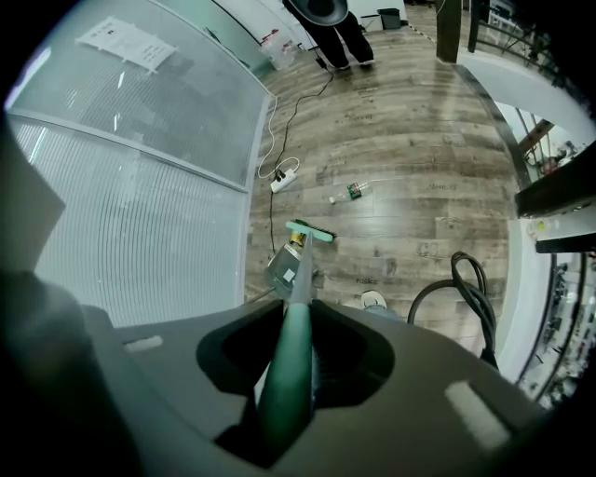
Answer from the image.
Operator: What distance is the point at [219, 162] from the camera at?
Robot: 97.7 centimetres
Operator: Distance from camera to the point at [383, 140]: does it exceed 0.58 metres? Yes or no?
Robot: yes
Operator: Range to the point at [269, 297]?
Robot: 101.9 centimetres
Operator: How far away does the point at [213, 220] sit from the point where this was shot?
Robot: 98.3 centimetres
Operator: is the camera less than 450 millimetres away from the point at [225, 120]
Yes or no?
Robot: no
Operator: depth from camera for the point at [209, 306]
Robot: 92.1 centimetres
